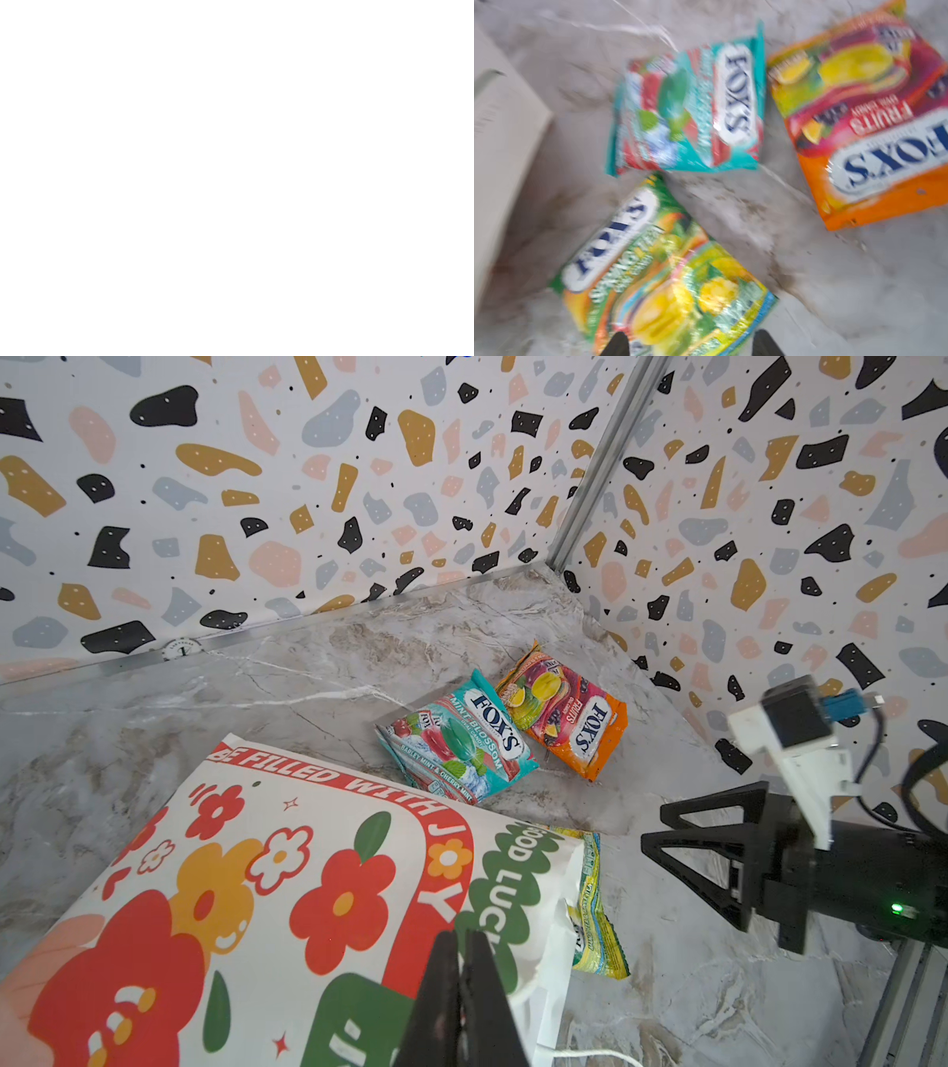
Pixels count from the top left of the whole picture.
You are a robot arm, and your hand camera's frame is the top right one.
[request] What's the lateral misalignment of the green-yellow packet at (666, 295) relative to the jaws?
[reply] 1.7 centimetres left
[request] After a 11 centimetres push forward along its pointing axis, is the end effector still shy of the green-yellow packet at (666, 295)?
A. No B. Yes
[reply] A
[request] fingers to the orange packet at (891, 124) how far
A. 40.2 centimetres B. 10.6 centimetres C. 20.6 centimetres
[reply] C
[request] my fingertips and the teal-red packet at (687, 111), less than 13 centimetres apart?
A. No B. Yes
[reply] A
